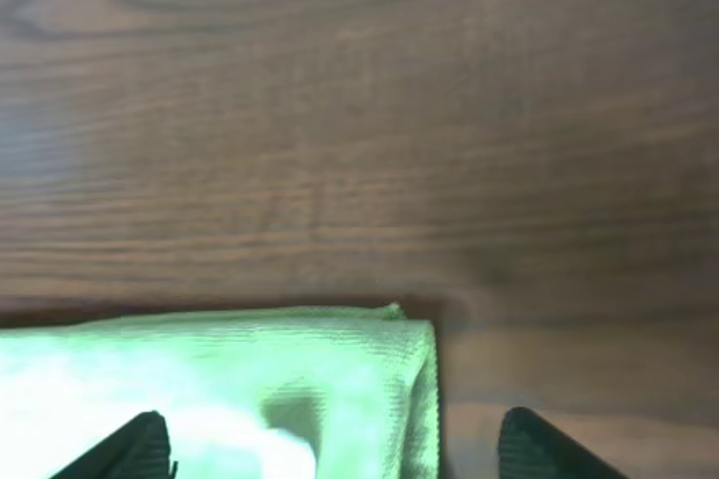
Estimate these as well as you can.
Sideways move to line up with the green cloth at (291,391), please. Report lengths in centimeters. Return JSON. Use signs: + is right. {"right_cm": -1.2}
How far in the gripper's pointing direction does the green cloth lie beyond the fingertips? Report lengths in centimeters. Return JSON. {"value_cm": 7.3}
